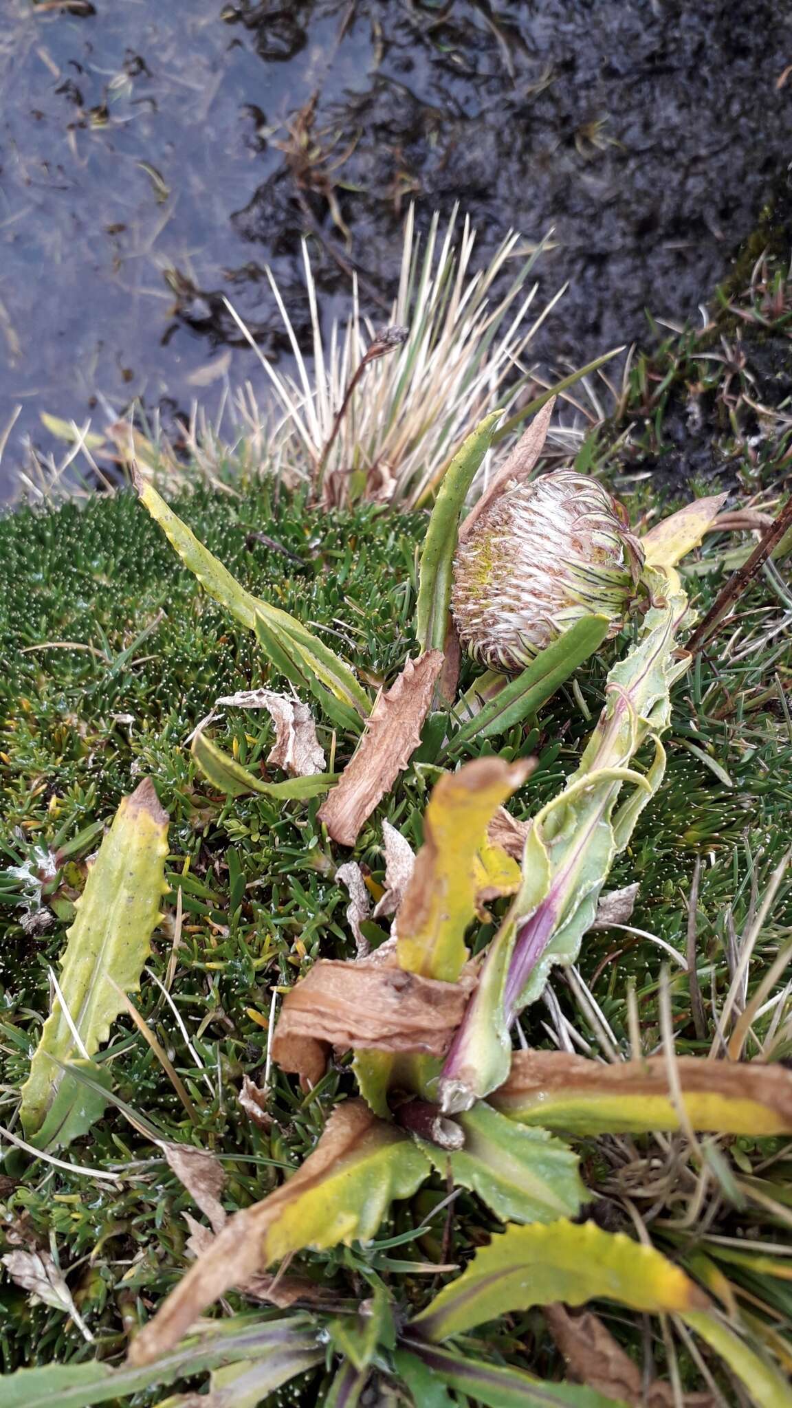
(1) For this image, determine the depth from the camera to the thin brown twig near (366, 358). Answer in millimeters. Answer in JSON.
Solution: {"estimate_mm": 241}
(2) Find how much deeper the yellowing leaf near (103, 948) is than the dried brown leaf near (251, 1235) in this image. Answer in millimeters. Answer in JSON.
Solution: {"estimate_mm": 53}
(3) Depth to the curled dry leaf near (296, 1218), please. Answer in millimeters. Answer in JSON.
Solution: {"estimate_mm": 141}
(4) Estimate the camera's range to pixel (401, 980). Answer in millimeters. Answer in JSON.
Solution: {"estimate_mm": 160}
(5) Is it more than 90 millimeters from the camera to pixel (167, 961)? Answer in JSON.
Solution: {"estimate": true}
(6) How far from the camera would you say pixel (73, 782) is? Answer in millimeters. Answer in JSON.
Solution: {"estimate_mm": 225}
